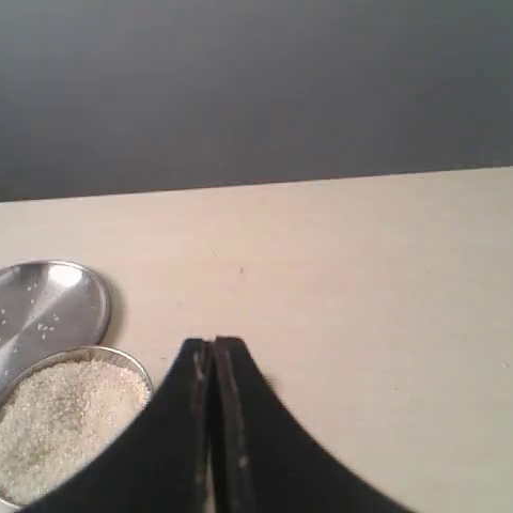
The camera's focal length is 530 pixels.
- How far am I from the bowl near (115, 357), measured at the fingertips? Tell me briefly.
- 13.8 inches.
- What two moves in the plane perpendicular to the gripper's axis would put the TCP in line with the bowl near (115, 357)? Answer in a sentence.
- It's 3.3 inches to the left and 7.3 inches down in the gripper's frame.
